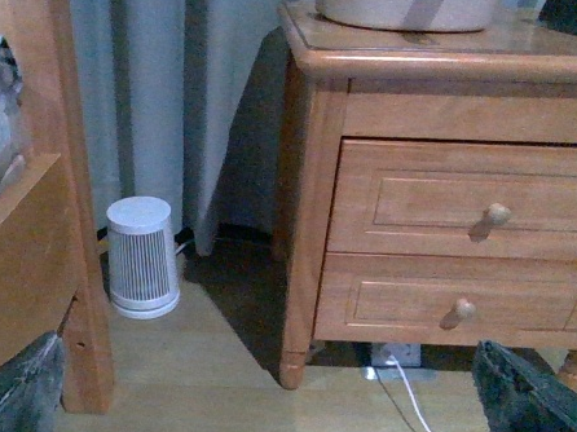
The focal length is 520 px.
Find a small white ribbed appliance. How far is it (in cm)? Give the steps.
Pixel: (141, 256)
Edge pixels: (141, 195), (145, 318)
Size in pixels = √((145 - 141)² + (318 - 195)²) = 123 px
True size ≈ 22.0 cm
Depth = focal length · true size / size in pixels = 520 · 22.0 / 123 = 93.0 cm
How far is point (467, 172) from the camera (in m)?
0.575
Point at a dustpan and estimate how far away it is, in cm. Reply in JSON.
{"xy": [404, 0], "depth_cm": 59.2}
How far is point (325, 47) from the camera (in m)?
0.523
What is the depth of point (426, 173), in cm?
58.1
